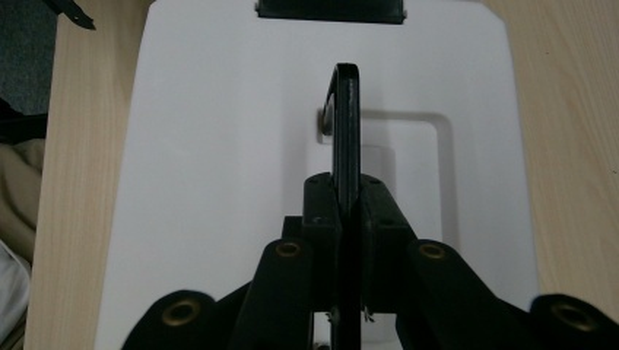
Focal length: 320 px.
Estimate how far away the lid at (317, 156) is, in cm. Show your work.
Real size ~ 15.6 cm
Edge pixels: (120, 176), (520, 136)
Apparent size = sqrt((520 - 120)**2 + (176 - 136)**2) = 402 px
Depth = focal length * real size / apparent size = 320 * 15.6 / 402 = 12.4 cm
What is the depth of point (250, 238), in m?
0.110
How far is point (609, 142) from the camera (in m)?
0.296
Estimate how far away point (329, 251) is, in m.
0.076
